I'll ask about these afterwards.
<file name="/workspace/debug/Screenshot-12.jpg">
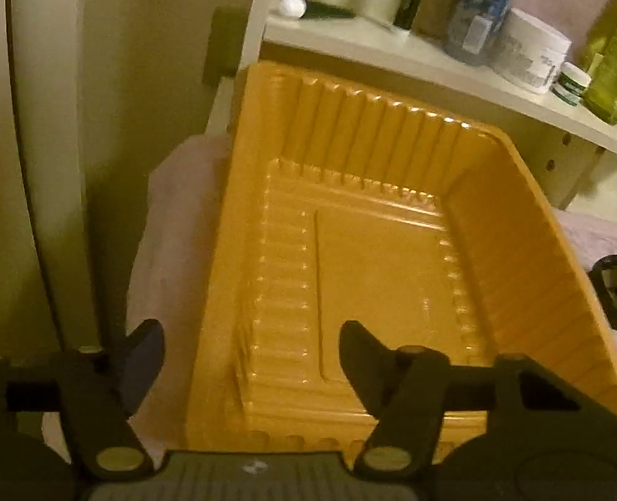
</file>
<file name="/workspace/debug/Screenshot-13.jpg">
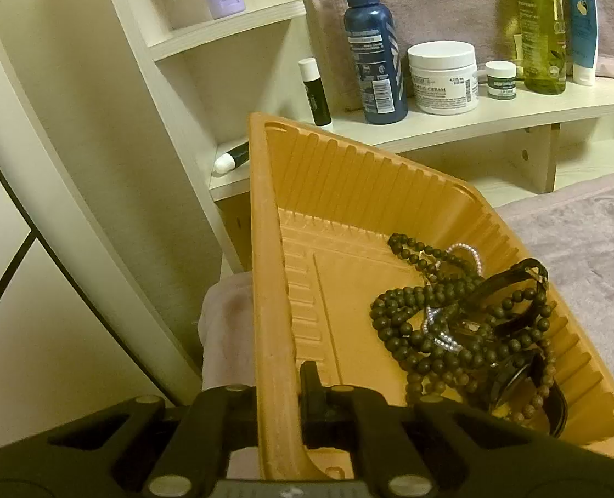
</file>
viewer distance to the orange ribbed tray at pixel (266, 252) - 15.5 cm
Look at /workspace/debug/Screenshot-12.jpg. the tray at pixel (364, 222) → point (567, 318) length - 14.5 cm
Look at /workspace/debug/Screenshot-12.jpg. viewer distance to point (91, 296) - 56.6 cm
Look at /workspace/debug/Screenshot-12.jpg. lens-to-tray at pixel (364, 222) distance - 30.1 cm
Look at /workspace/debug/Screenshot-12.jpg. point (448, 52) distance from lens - 32.8 cm
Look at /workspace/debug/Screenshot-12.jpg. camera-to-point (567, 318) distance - 22.4 cm
